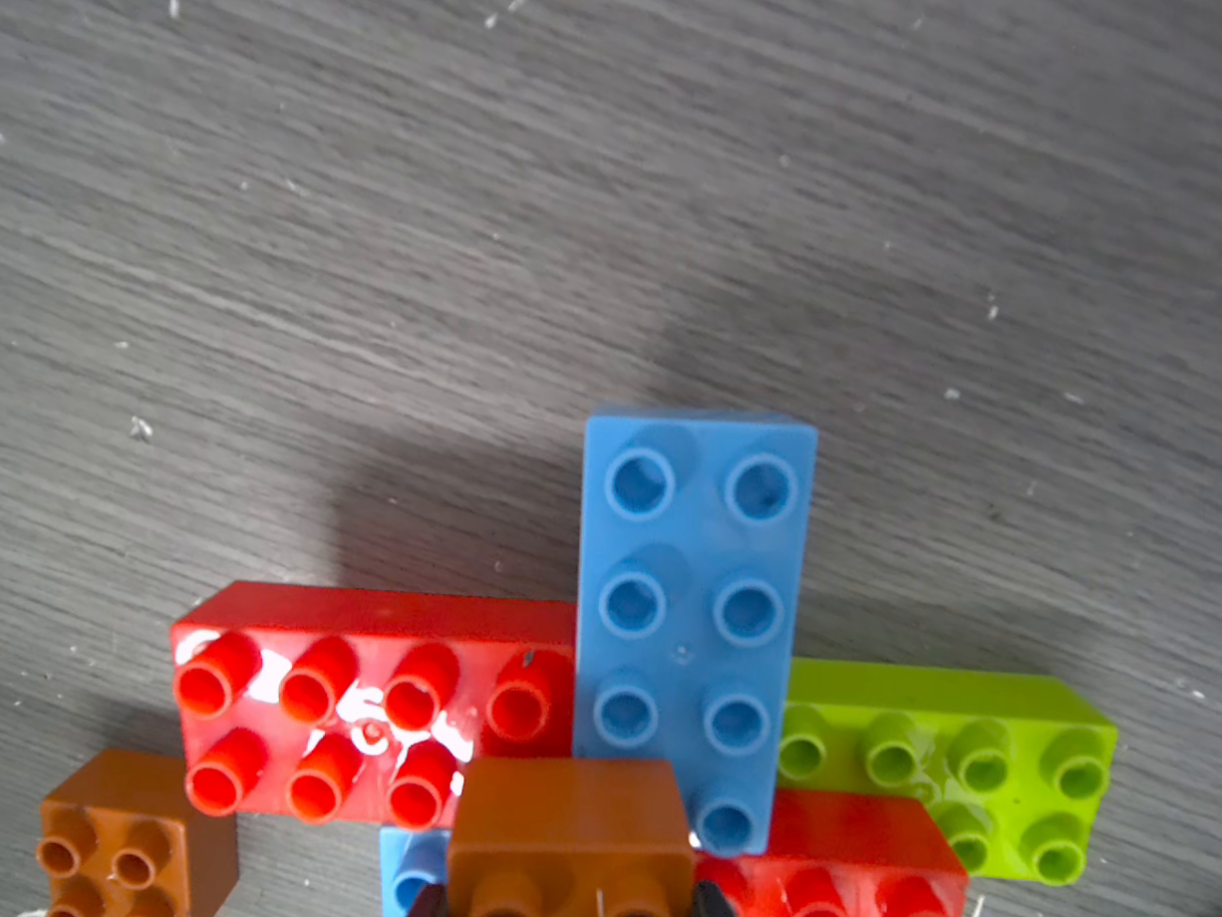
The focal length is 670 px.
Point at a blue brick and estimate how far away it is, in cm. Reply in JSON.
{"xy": [694, 524], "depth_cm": 9.4}
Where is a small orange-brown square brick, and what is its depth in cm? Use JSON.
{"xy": [136, 857], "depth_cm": 14.4}
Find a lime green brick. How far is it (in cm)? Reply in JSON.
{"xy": [993, 745], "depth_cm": 11.6}
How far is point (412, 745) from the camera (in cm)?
11.6
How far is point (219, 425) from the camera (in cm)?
13.6
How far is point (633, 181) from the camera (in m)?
0.12
